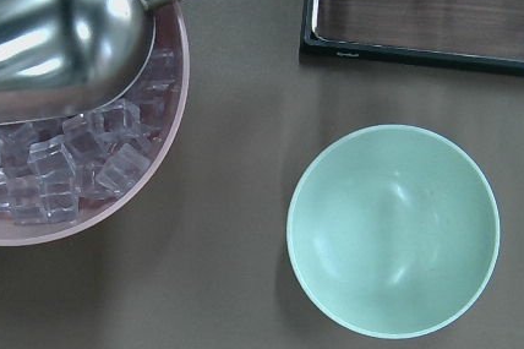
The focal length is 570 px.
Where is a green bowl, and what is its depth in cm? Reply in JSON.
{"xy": [393, 221], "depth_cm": 40.6}
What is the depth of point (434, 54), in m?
0.41
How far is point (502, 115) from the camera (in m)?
0.42
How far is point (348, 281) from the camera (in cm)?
40.3
